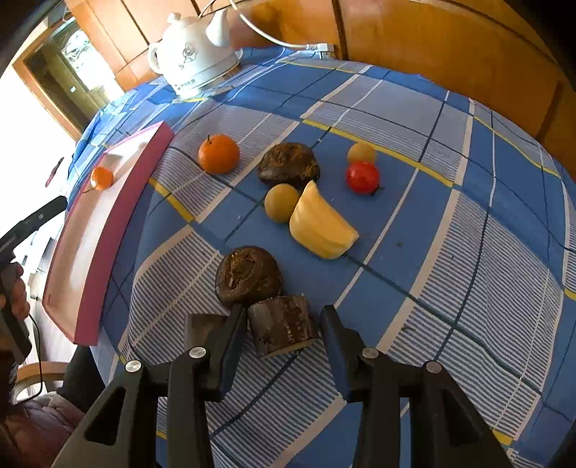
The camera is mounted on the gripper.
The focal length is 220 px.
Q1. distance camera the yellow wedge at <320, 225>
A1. 13.4 cm

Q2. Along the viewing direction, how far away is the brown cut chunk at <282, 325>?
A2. 10.6 cm

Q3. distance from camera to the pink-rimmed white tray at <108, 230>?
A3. 17.9 cm

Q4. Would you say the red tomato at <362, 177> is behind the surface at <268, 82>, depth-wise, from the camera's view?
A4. no

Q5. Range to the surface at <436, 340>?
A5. 10.9 cm

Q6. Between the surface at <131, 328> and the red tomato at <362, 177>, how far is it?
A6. 21.0 cm

